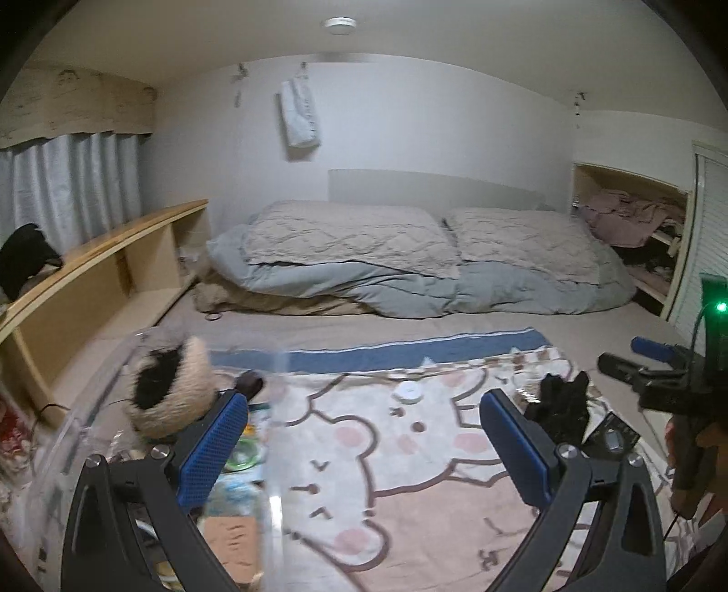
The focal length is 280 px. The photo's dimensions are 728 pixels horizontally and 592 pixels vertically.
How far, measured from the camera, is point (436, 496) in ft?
1.07

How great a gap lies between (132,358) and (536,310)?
1075 millimetres

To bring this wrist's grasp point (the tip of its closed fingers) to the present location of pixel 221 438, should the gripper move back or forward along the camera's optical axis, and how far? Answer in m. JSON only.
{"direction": "back", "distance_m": 0.042}

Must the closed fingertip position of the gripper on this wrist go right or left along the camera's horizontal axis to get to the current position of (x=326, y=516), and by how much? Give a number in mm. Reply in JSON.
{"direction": "left", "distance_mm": 44}

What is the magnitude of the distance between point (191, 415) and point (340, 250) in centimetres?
66.1

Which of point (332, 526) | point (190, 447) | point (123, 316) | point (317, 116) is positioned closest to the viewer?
point (190, 447)

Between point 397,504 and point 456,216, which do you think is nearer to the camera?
point 397,504

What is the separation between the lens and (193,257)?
1054 mm

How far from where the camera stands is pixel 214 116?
0.84 m

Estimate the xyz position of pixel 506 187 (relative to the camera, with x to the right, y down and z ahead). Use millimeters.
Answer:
(722, -611, 1159)

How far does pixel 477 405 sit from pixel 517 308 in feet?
1.61

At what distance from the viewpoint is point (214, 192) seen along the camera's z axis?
3.267 feet

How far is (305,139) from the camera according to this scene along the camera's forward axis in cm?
93.9

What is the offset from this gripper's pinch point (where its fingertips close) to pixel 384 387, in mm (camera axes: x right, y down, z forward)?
(47, 116, 408)

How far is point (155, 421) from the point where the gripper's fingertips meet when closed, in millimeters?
270

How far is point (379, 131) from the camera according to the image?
1.00 m

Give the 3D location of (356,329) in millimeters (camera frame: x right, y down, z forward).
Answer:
(-13, 50, 768)

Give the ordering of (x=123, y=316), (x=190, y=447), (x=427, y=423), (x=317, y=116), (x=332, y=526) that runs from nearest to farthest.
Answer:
(x=190, y=447), (x=332, y=526), (x=427, y=423), (x=123, y=316), (x=317, y=116)

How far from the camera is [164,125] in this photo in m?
0.79

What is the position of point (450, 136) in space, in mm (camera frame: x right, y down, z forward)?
(401, -780, 1034)

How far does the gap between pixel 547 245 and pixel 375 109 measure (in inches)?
35.40

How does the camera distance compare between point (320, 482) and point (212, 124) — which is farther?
point (212, 124)

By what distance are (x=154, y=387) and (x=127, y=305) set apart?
748 millimetres

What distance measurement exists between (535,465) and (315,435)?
0.42m

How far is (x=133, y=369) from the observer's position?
0.936 ft

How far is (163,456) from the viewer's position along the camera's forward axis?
6.3cm
